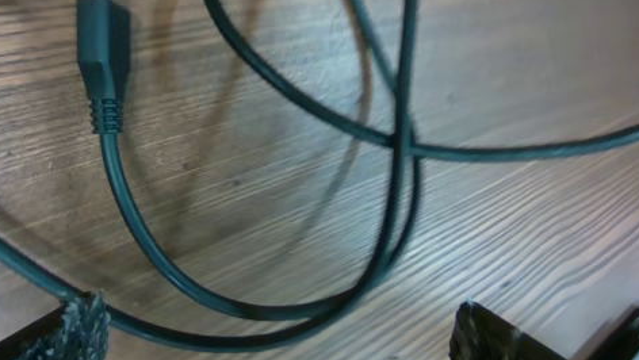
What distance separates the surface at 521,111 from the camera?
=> The depth is 0.308 metres.
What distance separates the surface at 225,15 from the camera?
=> The depth is 0.168 metres.
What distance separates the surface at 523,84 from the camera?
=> The depth is 0.304 metres.
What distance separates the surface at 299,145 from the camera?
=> The depth is 0.202 metres.
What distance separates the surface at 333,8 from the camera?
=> The depth is 0.201 metres.
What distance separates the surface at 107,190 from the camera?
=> The depth is 0.154 metres.
